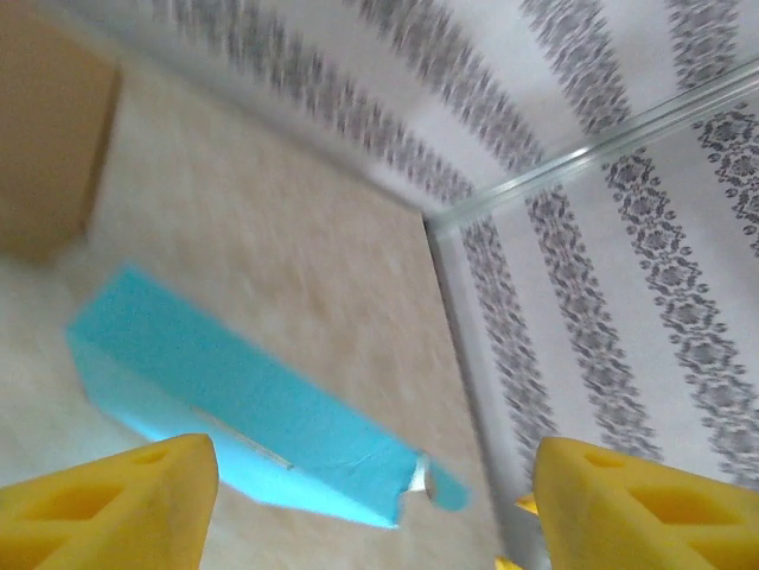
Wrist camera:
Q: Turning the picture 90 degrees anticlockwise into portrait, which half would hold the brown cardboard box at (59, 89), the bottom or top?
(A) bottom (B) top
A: A
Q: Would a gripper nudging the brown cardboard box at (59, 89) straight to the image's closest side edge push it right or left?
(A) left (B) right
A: A
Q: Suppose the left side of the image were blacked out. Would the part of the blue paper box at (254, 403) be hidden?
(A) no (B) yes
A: B
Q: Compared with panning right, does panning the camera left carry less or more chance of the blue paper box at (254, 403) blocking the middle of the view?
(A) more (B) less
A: A
